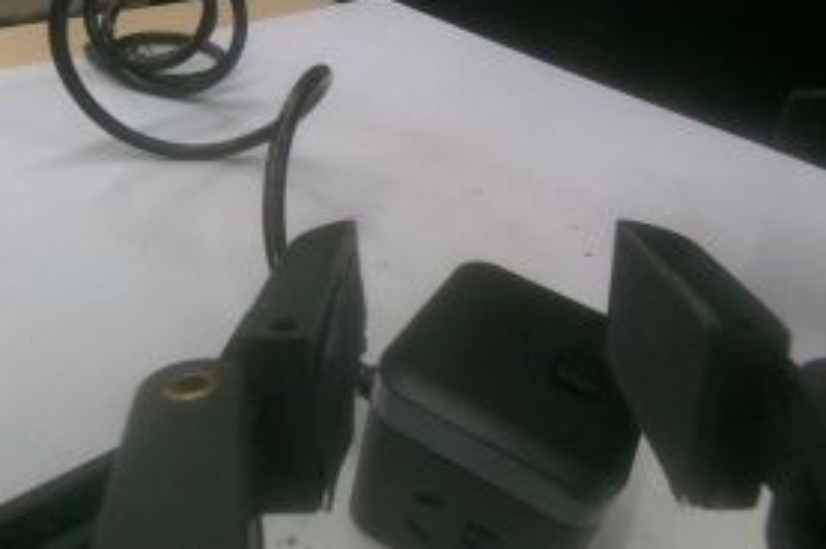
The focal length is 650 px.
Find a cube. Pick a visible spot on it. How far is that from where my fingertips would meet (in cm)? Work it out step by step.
Where the fingertips would meet: pixel (478, 276), depth: about 11.4 cm
Cube: pixel (493, 398), depth: about 14.3 cm
Forward = object depth - fingertip depth = 14.3 - 11.4 = 2.9 cm
Right of the fingertips: about 0.6 cm
Down from the fingertips: about 2.9 cm
Total distance = sqrt(forward^2 + right^2 + down^2) = sqrt(2.9^2 + 0.6^2 + 2.9^2) = 4.1 cm
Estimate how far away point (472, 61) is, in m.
0.486
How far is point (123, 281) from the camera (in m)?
0.230
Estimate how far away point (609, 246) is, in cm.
31.5
